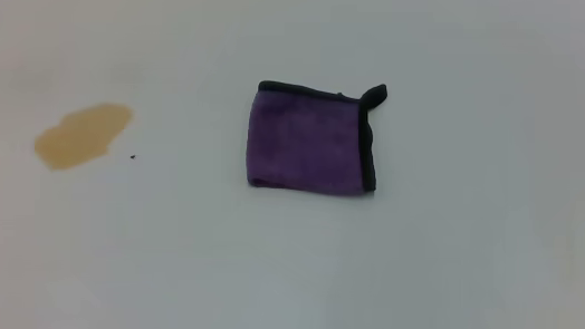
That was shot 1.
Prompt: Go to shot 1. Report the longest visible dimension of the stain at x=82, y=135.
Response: I make the stain at x=82, y=135 about 90 mm.

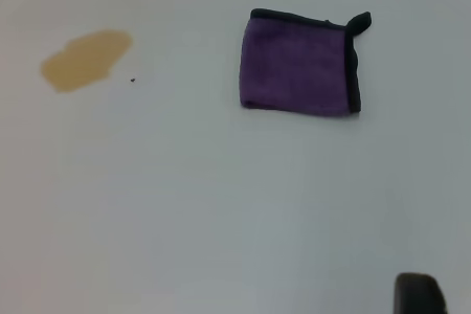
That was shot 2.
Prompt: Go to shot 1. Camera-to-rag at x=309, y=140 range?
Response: Depth: 607 mm.

